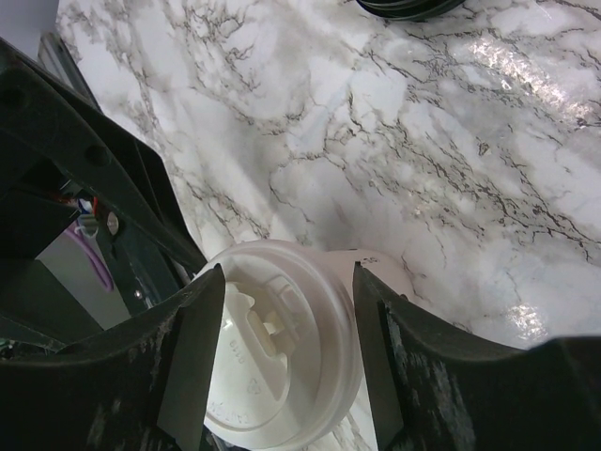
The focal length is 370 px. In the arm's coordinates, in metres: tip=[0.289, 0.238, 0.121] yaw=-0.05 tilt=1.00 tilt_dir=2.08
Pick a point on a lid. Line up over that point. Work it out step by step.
Lid: at (281, 349)
Where the gripper would land: (287, 276)
Error right in the image ~ 0.003 m
Error up in the image ~ -0.027 m
Image right, in the arm's axes = (cos(yaw), sin(yaw)) = (cos(-0.05), sin(-0.05)) = (0.999, -0.050)
Image up, in the arm's axes = (-sin(yaw), cos(yaw)) = (0.050, 0.999)
Move = error right * image right + error up * image up = 0.003 * (0.999, -0.050) + (-0.027) * (0.050, 0.999) = (0.002, -0.027) m
Target = tip + move = (0.289, 0.238) + (0.002, -0.027) = (0.291, 0.211) m
Distance to move = sqrt(0.002**2 + (-0.027)**2) = 0.027 m
Already lined up (within 0.02 m)? 0.027 >= 0.02, so no
